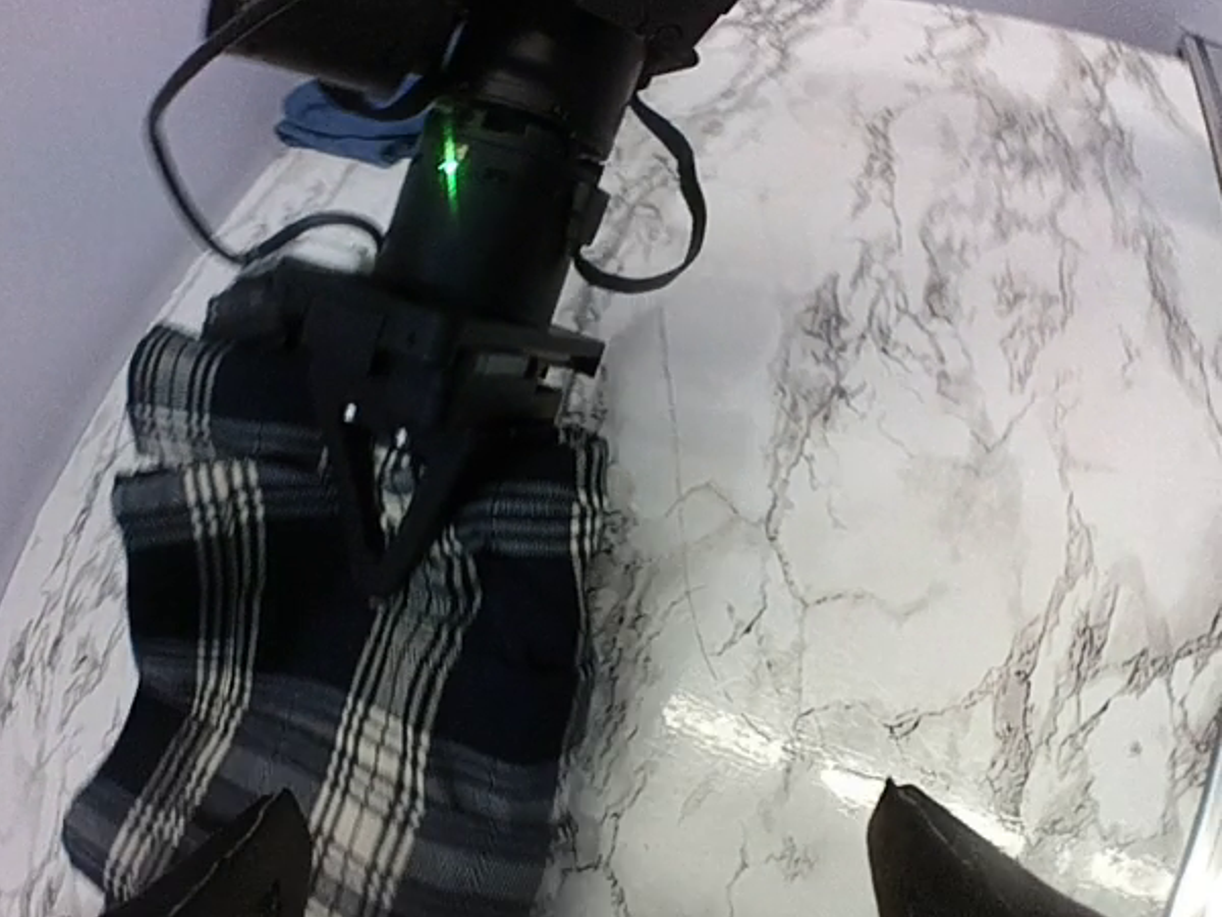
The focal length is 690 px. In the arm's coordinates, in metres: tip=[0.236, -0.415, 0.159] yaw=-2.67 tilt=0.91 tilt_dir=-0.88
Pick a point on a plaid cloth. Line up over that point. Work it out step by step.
Plaid cloth: at (414, 714)
Spot straight below the gripper: (708, 809)
Error right in the image ≈ -0.082 m
Error up in the image ≈ 0.032 m
Image right, in the arm's axes = (cos(yaw), sin(yaw)) = (cos(-2.67), sin(-2.67)) = (-0.891, -0.454)
Image up, in the arm's axes = (-sin(yaw), cos(yaw)) = (0.454, -0.891)
Move = error right × image right + error up × image up = -0.082 × (-0.891, -0.454) + 0.032 × (0.454, -0.891) = (0.088, 0.009) m
Goal = tip + move = (0.236, -0.415) + (0.088, 0.009) = (0.324, -0.406) m
Length of the move = √(0.088² + 0.009²) = 0.088 m
Lined up before the move (within 0.02 m)? 0.088 ≥ 0.02, so no
